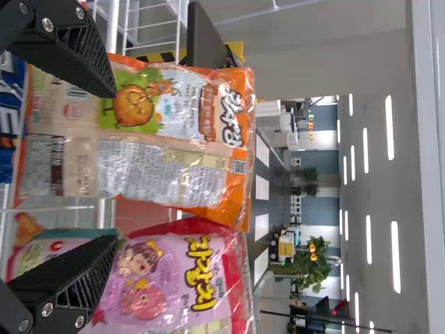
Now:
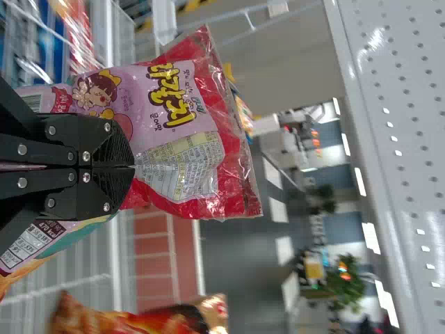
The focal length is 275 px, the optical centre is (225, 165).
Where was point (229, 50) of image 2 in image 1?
[244, 25]
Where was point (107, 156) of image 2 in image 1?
moved
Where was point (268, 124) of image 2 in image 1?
[270, 108]
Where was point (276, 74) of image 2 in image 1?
[289, 60]
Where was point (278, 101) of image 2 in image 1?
[284, 87]
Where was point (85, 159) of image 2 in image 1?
moved
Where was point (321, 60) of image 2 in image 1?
[340, 53]
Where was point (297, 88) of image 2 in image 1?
[308, 77]
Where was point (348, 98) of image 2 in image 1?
[426, 219]
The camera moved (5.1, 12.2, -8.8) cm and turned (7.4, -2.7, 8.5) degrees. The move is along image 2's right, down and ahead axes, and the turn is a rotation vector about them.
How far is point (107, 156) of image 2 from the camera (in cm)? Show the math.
Match in image 1: it moved, so can't triangulate
Depth ≈ 14.8 cm
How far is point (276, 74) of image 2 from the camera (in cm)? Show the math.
Match in image 1: (289, 60)
Lens distortion: small
Corrected for the turn = (289, 60) rotated by (-7.4, 2.7, -8.5) degrees = (287, 89)
Parallax in y = 89 − 74 = 15 px
Pixels from centre = 89 − 165 = -76 px
Depth = (focal length × move down − pixels from centre × move ahead) ÷ parallax = (275 × 12.2 − (-76) × (-8.8)) ÷ 15 = (3355 − 668.8) ÷ 15 = 2686.2 ÷ 15 = 179.1 cm
